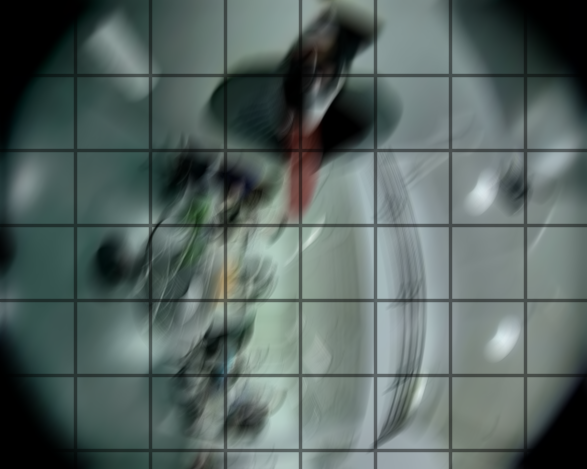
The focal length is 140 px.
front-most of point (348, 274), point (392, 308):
point (392, 308)
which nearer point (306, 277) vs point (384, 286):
point (384, 286)
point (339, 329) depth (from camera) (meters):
2.47
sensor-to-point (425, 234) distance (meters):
2.64
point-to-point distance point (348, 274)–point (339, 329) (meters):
1.18
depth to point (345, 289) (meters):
2.61
